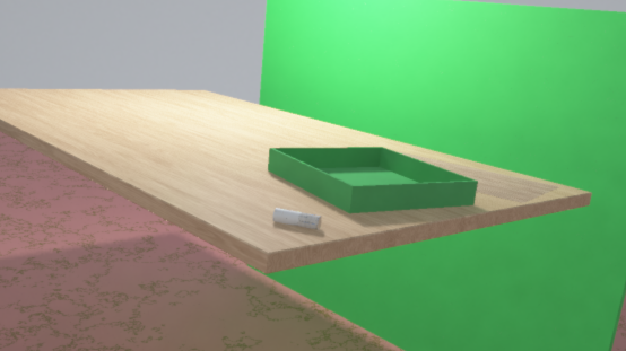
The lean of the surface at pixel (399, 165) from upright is 0°.
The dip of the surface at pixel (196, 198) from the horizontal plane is 0°.
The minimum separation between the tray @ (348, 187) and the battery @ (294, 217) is 10 centimetres.
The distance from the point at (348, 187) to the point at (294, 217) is 14 centimetres.
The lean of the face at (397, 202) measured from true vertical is 0°.
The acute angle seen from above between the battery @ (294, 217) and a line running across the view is 18°.
